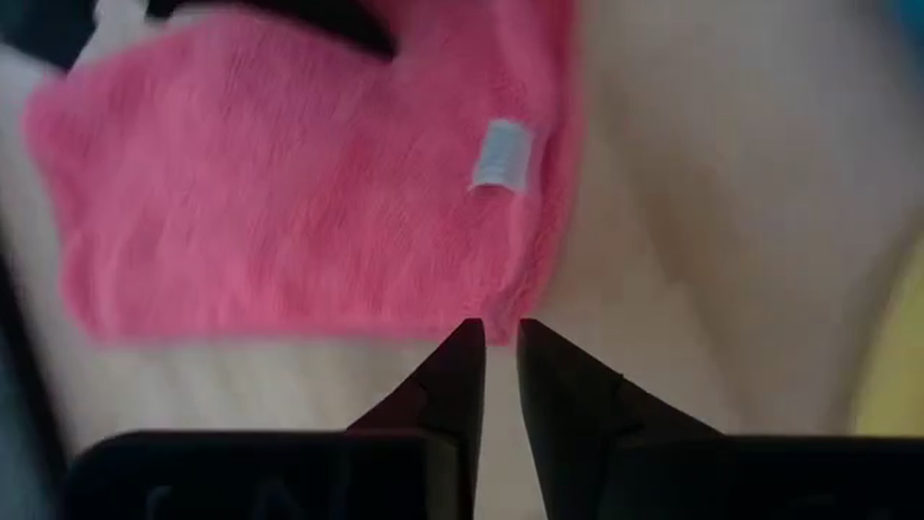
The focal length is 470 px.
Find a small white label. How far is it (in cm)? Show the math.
Pixel: (501, 168)
Opposite edges: (499, 184), (508, 120)
Size in pixels = sqrt((508 - 499)^2 + (184 - 120)^2) = 65 px
Real size ≈ 2.3 cm
Distance = focal length * real size / size in pixels = 470 * 2.3 / 65 = 16.6 cm
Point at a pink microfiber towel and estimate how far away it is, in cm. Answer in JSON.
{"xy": [270, 165], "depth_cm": 20.7}
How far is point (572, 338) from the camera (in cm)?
16.2
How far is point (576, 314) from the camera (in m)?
0.160
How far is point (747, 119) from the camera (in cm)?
13.5
